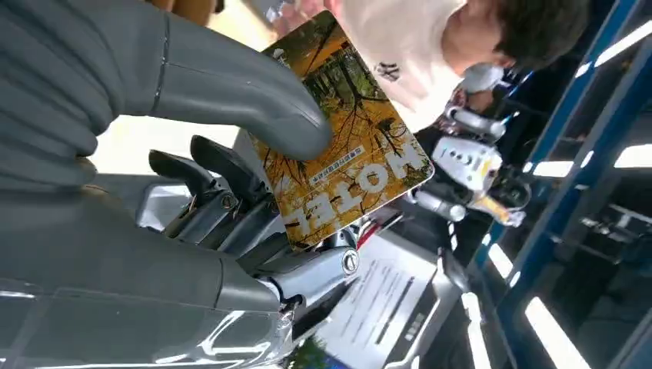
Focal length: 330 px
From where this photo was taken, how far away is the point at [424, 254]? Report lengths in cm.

686.8 cm.

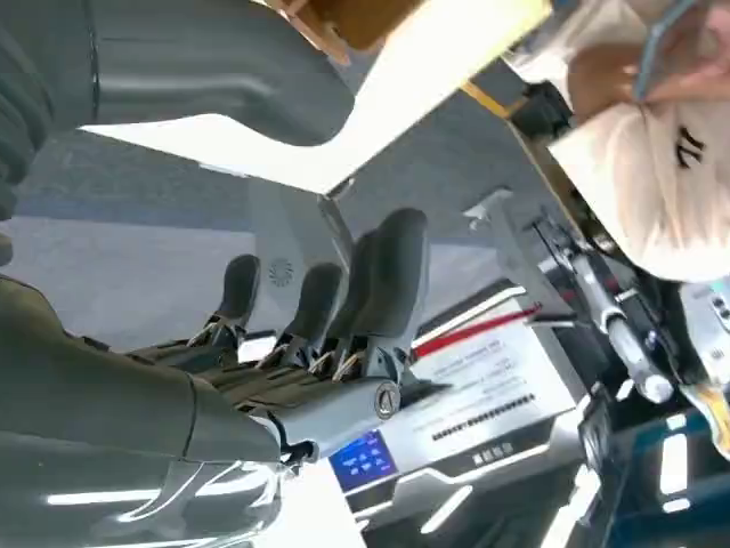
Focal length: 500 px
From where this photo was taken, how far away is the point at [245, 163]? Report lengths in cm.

47.5 cm.

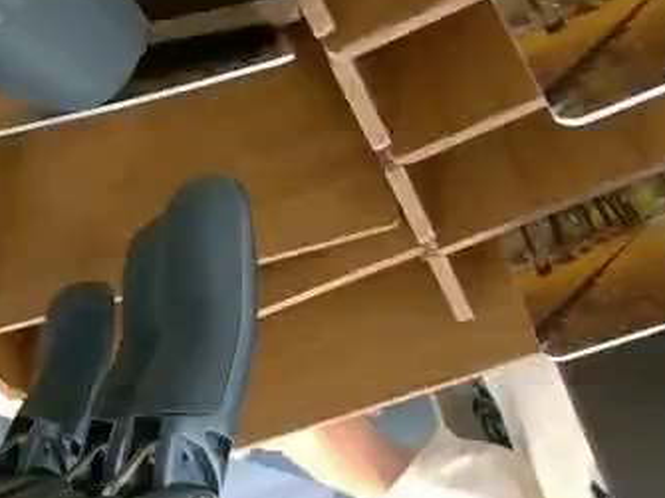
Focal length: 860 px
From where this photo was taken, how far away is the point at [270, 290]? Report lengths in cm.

18.4 cm.

